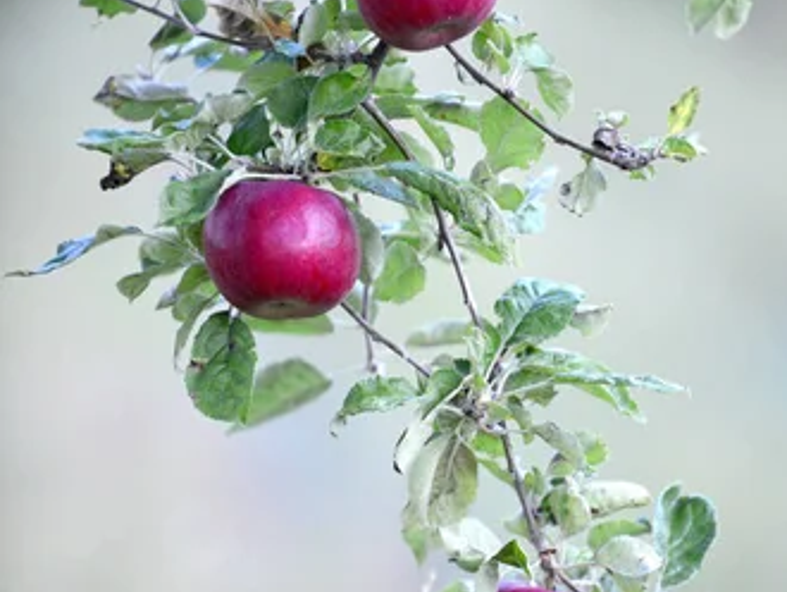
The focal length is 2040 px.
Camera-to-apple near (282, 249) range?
about 887 millimeters
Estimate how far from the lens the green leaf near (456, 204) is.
about 897 millimeters
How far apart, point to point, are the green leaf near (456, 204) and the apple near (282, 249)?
about 79 millimeters
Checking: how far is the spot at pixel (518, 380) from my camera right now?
about 956 millimeters
